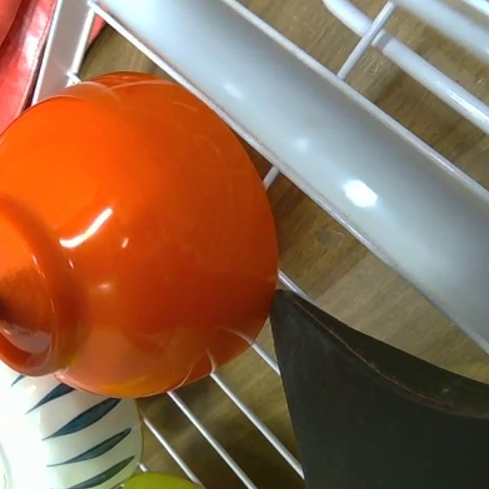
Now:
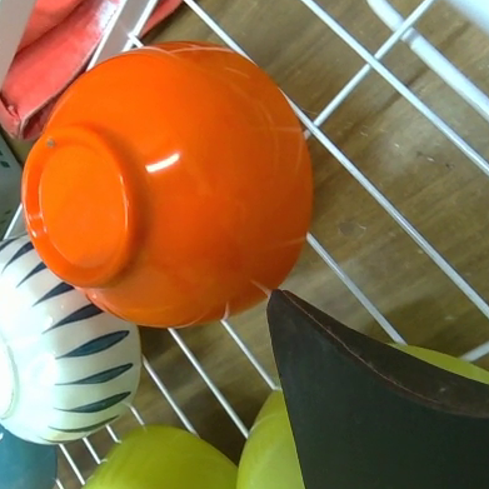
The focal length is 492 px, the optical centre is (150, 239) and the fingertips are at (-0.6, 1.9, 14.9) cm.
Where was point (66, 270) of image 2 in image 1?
[14, 357]
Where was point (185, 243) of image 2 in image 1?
[135, 304]
